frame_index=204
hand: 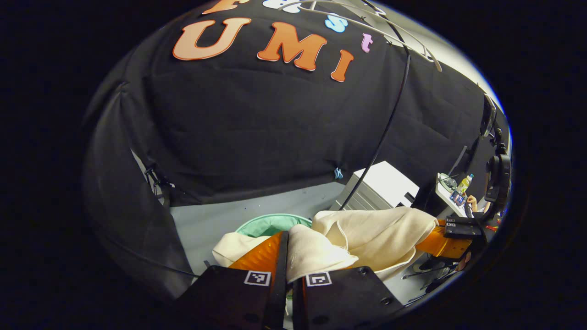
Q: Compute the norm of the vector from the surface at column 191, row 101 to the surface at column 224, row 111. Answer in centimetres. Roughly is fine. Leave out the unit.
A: 17
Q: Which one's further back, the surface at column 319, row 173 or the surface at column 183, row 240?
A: surface at column 319, row 173
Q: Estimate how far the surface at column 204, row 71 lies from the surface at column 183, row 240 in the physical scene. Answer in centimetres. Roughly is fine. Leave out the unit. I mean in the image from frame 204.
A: 105
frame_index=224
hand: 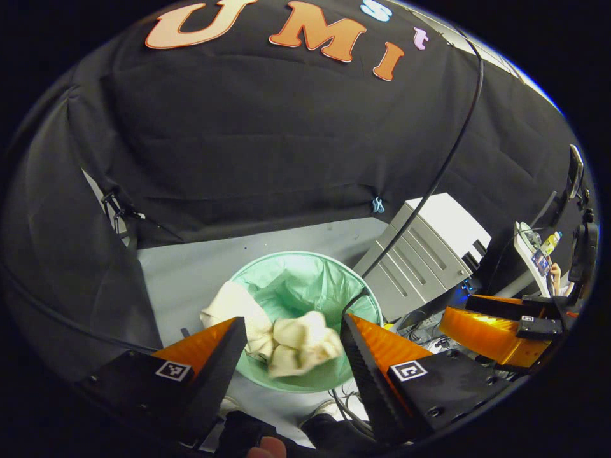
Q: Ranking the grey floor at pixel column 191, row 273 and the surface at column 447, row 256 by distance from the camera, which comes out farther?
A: grey floor at pixel column 191, row 273
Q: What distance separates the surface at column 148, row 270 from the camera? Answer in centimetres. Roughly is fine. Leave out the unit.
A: 72
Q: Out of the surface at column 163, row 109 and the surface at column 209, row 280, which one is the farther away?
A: surface at column 209, row 280
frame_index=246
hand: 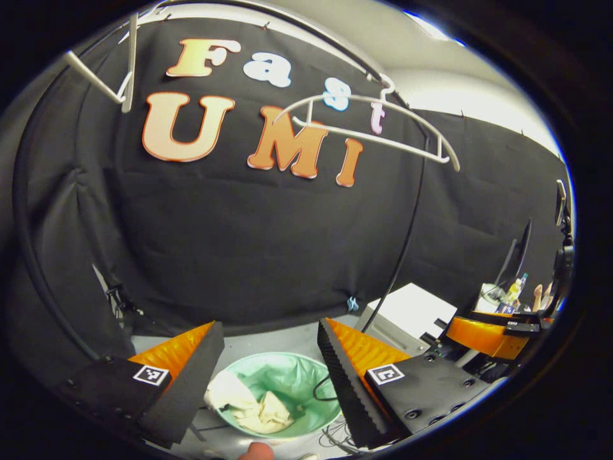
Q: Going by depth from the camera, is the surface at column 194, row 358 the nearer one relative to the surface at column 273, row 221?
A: Yes.
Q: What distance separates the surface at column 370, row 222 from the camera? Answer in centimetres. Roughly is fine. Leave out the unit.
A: 115
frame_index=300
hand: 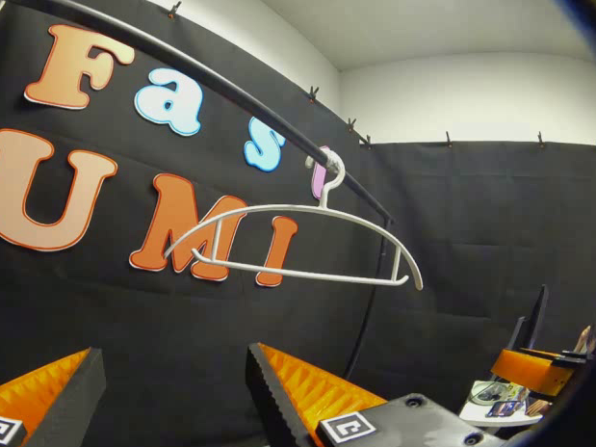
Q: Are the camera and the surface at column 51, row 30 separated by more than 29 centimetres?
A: Yes.
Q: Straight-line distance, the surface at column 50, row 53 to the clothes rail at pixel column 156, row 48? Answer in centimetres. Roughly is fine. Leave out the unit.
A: 71
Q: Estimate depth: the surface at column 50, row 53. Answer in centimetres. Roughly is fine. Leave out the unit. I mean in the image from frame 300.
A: 50
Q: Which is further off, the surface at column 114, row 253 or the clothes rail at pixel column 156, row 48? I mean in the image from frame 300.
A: surface at column 114, row 253
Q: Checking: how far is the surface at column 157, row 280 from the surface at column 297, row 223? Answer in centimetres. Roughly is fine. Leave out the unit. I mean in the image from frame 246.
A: 68
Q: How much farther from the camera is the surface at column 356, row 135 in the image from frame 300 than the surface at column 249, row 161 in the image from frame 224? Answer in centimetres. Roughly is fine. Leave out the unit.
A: 81
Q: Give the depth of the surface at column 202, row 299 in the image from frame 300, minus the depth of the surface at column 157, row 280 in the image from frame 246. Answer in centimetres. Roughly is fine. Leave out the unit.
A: 20
